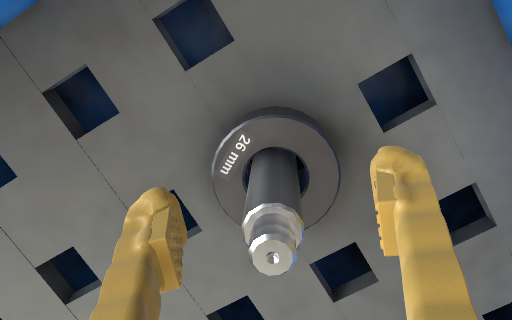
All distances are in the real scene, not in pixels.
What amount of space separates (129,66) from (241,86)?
0.05 meters

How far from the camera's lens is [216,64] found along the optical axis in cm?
19.7

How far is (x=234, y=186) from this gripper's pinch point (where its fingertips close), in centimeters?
2.7

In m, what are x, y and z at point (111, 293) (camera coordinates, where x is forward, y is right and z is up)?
(0.117, -0.037, -0.034)

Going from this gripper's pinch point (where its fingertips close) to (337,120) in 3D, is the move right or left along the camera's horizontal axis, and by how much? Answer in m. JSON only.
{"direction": "right", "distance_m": 0.028}

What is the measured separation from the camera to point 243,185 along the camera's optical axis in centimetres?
19.4

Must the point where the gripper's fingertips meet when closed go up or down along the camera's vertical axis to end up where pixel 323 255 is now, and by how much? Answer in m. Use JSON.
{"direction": "down", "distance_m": 0.031}

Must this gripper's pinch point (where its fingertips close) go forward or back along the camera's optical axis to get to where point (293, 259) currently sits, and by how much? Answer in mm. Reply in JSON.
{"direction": "back", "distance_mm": 42}

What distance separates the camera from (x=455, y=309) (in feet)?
0.28

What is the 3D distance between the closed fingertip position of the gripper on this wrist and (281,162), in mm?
16

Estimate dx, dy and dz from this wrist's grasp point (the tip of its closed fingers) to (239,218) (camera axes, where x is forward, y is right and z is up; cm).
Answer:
(2.6, -1.4, -1.0)

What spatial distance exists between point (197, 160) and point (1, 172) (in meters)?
0.13

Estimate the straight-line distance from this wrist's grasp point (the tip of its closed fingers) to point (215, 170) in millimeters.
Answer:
33

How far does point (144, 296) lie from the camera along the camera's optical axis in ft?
0.39

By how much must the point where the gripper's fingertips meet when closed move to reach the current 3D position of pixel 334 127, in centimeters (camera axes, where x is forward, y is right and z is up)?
(3.0, 2.7, 2.9)

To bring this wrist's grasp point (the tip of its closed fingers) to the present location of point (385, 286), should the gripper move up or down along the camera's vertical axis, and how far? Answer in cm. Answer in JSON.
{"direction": "down", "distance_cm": 4.7}

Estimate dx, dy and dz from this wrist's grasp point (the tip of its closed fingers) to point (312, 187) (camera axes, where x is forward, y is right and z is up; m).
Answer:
(0.020, 0.016, 0.003)

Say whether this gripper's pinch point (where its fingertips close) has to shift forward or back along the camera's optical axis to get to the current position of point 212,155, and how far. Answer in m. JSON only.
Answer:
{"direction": "forward", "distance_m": 0.036}

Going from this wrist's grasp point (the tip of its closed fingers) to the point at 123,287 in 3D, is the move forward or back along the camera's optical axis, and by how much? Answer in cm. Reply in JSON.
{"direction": "back", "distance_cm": 5.4}

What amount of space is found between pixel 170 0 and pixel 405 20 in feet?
0.31
